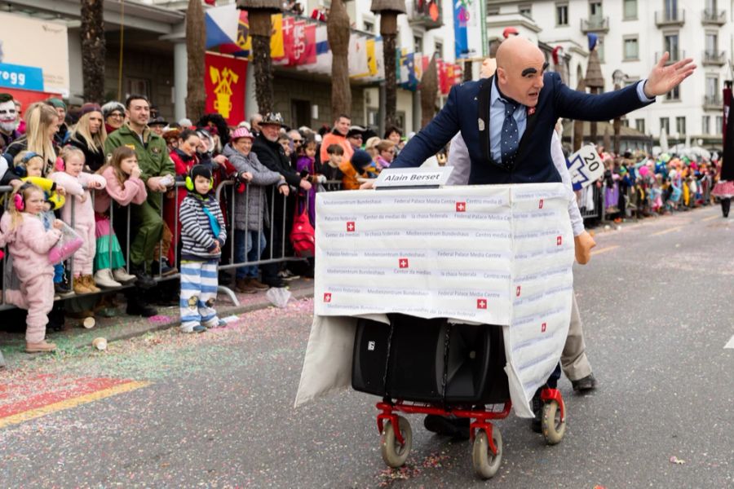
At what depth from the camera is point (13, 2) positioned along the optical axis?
16484 mm

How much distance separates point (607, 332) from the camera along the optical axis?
6.96m

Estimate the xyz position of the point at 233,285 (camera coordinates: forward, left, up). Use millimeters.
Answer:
(9641, 1512, -467)

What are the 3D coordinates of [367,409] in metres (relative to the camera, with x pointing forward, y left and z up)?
(4.85, 0.00, -0.94)

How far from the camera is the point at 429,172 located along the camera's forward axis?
3520 millimetres

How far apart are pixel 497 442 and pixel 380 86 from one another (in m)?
28.1

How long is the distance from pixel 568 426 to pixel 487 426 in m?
1.02

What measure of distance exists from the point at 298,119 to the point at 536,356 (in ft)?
90.3

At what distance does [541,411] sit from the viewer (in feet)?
13.8

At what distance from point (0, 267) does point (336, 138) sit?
567 centimetres

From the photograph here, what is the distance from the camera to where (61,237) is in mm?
6617

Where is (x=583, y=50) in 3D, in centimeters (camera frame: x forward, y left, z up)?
(6806, -1734, 1557)

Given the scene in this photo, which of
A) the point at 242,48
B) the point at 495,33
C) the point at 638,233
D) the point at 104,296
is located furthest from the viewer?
the point at 495,33

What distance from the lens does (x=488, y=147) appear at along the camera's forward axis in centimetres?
398

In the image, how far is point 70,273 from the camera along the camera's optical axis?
7.18 metres

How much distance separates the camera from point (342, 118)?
450 inches

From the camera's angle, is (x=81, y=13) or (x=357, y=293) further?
(x=81, y=13)

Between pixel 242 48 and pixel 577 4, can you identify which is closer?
pixel 242 48

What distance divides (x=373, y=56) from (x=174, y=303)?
66.1 feet

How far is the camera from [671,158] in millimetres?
31906

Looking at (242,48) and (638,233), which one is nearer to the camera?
(638,233)

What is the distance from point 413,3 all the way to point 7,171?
102ft

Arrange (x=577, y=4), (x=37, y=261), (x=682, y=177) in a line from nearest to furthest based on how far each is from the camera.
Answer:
1. (x=37, y=261)
2. (x=682, y=177)
3. (x=577, y=4)
